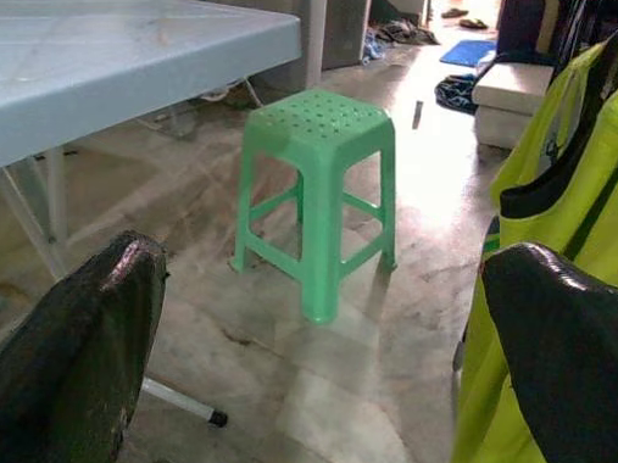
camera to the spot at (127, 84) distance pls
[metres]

0.40 m

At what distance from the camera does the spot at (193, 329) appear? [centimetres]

112 cm

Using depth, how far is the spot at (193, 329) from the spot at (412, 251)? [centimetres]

62 cm

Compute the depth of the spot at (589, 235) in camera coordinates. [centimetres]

38 cm

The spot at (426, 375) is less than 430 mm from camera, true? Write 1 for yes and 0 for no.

0

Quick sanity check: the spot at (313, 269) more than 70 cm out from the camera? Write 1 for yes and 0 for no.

1

